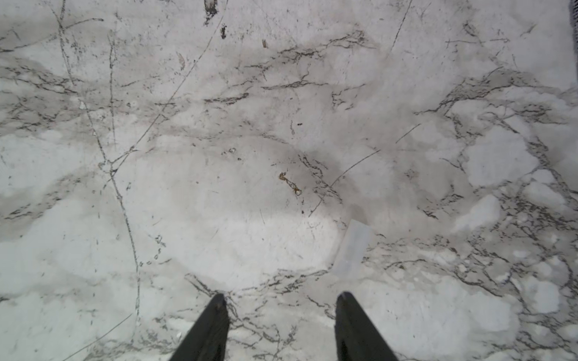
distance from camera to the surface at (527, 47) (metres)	0.20
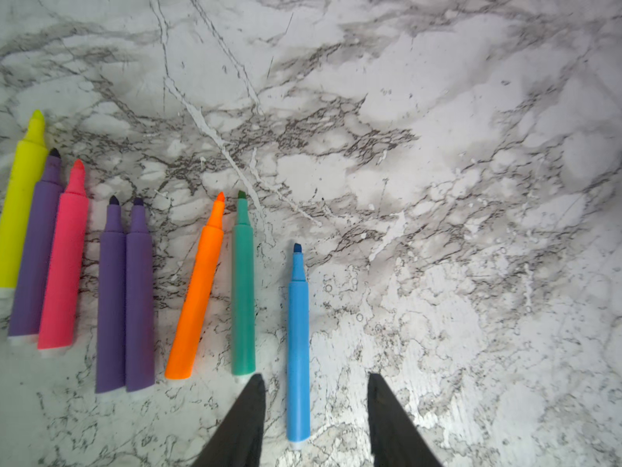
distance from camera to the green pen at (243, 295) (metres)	0.18
